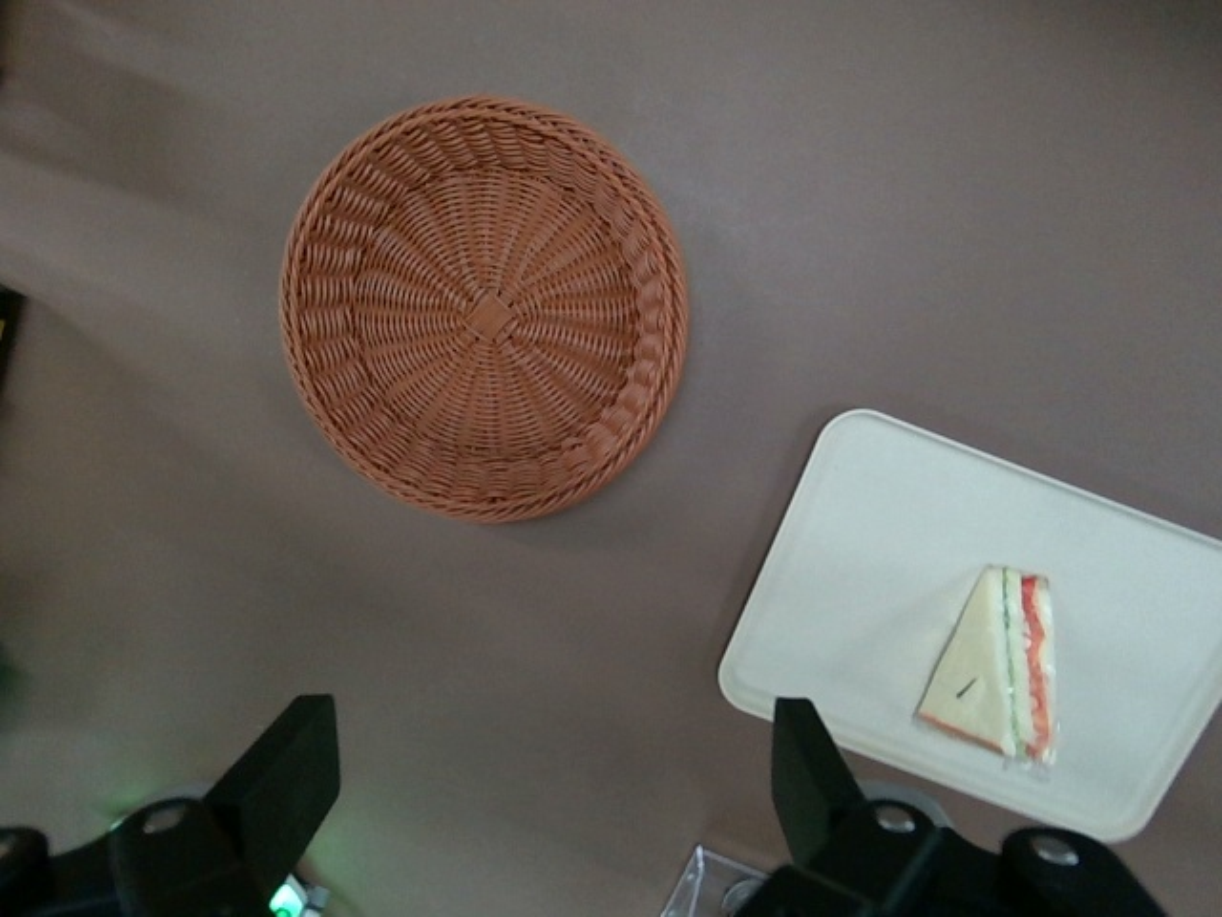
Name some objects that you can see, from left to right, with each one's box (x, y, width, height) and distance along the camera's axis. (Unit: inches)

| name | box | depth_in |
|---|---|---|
| round wicker basket | [281, 97, 406, 425] | 21.7 |
| white tray | [720, 411, 502, 431] | 23.0 |

